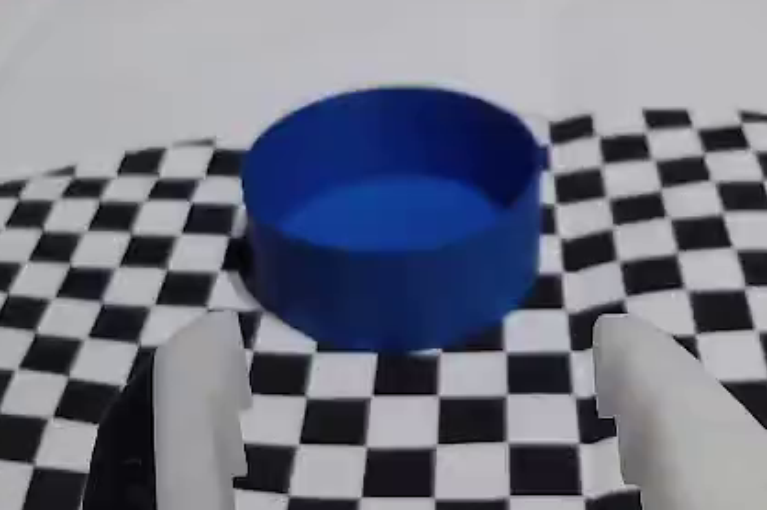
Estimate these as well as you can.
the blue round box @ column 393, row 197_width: 9.2 cm.
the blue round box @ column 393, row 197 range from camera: 38.1 cm.
